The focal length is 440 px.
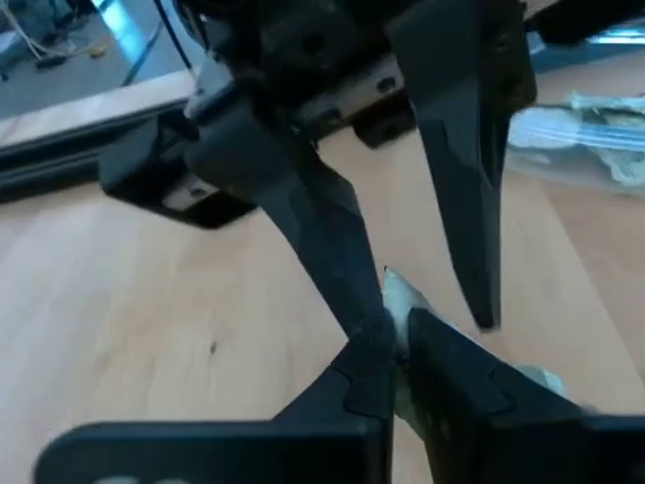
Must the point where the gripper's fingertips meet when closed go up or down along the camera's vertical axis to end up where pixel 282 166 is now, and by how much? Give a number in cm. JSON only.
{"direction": "up", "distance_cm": 4.2}

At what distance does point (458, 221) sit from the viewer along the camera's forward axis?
0.106 m

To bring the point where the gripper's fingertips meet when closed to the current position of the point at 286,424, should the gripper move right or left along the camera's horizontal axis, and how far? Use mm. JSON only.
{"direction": "left", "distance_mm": 21}

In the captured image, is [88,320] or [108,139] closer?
[88,320]

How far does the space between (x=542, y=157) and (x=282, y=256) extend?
0.573 feet

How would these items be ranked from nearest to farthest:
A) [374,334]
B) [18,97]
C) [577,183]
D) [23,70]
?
[374,334]
[577,183]
[18,97]
[23,70]

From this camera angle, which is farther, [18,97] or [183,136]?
[18,97]

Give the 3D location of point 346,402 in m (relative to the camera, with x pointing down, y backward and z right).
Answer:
(0.023, -0.061, 0.003)

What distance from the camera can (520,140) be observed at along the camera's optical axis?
26.1cm

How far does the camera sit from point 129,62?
3104 mm

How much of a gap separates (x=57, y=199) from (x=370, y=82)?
1.212 feet

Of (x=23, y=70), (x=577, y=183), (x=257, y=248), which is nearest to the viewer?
(x=577, y=183)

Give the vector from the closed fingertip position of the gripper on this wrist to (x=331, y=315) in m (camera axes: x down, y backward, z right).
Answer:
(0.020, -0.131, -0.013)

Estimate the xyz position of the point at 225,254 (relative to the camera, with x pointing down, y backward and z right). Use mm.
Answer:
(9, -295, -64)

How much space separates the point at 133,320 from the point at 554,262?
0.250 metres

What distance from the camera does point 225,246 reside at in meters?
0.300

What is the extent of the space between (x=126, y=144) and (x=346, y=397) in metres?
0.127

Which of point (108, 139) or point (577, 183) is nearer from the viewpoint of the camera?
point (577, 183)

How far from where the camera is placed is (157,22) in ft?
11.586

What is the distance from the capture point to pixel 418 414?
0.091 metres

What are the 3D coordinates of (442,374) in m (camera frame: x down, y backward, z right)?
(0.022, -0.072, 0.020)

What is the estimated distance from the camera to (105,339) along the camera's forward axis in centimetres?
27.7

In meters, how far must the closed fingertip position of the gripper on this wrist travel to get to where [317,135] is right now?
0.074

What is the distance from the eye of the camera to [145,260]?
12.44 inches

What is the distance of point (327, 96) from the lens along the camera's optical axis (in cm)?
14.1

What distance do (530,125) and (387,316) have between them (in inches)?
8.19

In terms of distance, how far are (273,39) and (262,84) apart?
0.014 metres
